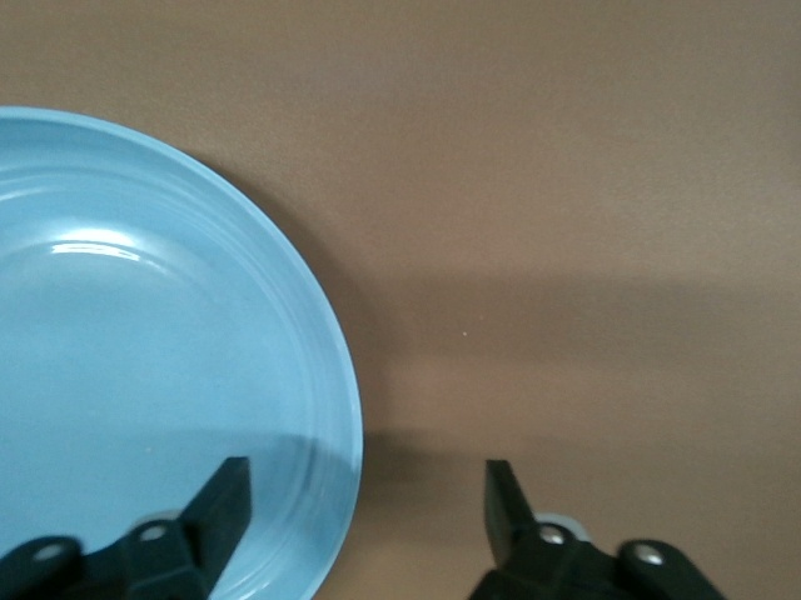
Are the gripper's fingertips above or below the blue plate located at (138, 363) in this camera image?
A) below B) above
A)
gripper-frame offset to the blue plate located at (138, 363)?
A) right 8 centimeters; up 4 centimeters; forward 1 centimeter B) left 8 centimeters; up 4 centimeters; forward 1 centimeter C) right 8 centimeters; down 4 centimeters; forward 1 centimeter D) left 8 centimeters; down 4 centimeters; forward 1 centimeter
B)
